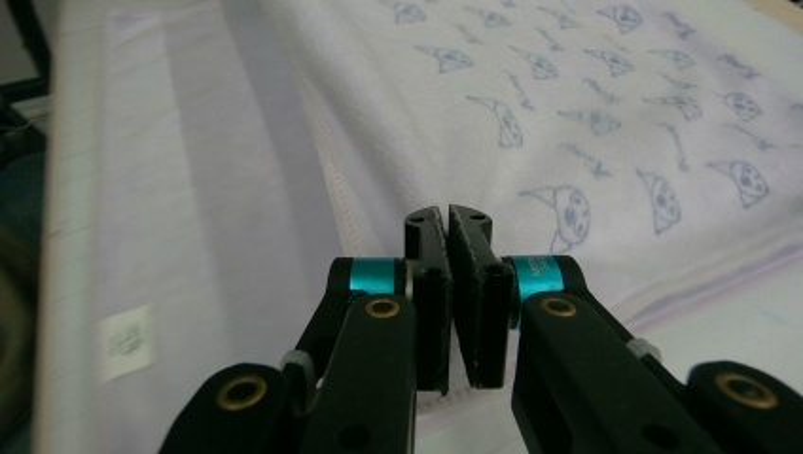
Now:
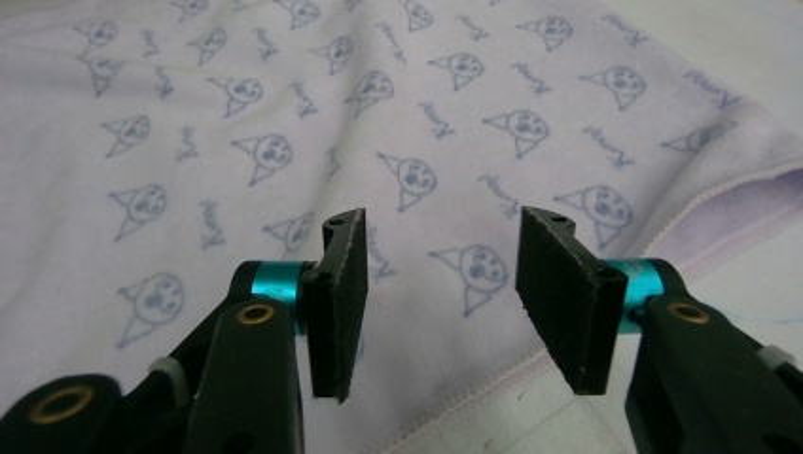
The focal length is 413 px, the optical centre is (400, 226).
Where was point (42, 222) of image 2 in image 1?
[203, 183]
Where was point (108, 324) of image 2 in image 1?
[266, 270]
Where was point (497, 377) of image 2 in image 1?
hidden
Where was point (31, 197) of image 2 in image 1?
[191, 162]
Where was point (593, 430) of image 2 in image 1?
hidden
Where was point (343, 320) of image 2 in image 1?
on the gripper
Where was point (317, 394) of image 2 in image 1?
on the gripper
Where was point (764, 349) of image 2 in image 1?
on the gripper
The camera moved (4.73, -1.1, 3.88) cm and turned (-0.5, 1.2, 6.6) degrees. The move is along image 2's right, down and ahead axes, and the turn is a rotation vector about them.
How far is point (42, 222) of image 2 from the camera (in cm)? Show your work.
Match in image 1: (203, 183)
Lens distortion: small
Without the rotation = (203, 183) rotated by (0.5, -1.2, -6.6) degrees = (188, 203)
Disparity in x = 188 - 42 = 146 px
Pixels from centre = 188 - 400 = -212 px
Depth = (focal length * move right - pixels from centre * move ahead) / disparity = (413 * 4.73 - (-212) * 3.88) / 146 = (1953.49 - (-822.56)) / 146 = 2776.05 / 146 = 19.0 cm
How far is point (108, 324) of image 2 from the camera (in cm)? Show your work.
Match in image 1: (266, 270)
Lens distortion: small
Without the rotation = (266, 270) rotated by (0.5, -1.2, -6.6) degrees = (262, 282)
Disparity in x = 262 - 108 = 154 px
Pixels from centre = 262 - 400 = -138 px
Depth = (focal length * move right - pixels from centre * move ahead) / disparity = (413 * 4.73 - (-138) * 3.88) / 154 = (1953.49 - (-535.44)) / 154 = 2488.93 / 154 = 16.2 cm
